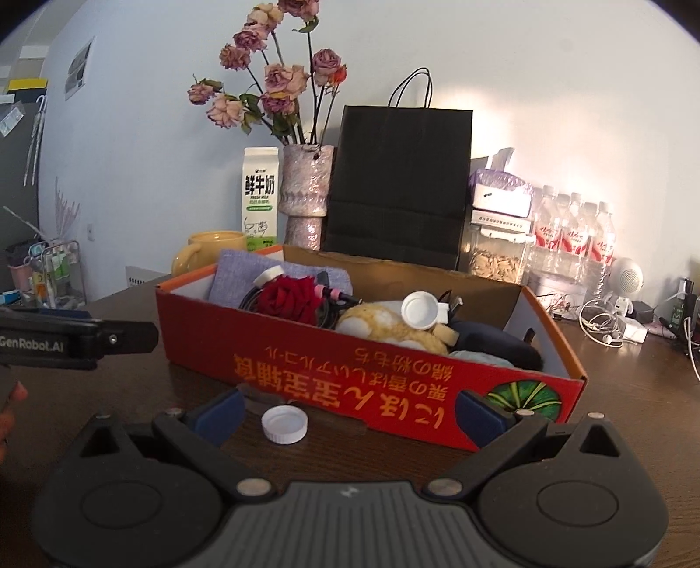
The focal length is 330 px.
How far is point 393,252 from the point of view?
0.58 m

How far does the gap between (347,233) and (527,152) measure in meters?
0.40

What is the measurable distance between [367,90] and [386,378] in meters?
0.66

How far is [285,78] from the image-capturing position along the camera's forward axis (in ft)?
1.46

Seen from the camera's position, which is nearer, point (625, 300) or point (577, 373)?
point (577, 373)

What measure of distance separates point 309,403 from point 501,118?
2.083ft

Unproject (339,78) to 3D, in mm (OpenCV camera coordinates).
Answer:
(-18, -368, 408)

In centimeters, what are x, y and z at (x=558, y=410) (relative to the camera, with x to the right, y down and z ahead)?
(12.8, 5.9, 16.5)

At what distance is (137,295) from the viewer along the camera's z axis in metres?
0.41

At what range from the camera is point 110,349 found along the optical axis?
131 millimetres

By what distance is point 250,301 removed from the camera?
283 millimetres

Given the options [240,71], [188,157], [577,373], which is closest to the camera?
[577,373]

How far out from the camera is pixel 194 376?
251 mm

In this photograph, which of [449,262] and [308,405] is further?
[449,262]

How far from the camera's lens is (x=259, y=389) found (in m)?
0.23

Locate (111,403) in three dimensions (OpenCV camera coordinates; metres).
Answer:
(-0.189, 0.069, 0.199)

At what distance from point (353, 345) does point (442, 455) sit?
0.312 feet

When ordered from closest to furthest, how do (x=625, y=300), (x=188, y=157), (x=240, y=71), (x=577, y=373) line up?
(x=577, y=373), (x=625, y=300), (x=240, y=71), (x=188, y=157)

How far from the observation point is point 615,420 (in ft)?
0.72

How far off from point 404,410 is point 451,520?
0.16 m

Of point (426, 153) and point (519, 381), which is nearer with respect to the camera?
point (519, 381)

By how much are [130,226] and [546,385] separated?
1.36 metres

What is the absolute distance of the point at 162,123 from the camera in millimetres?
824
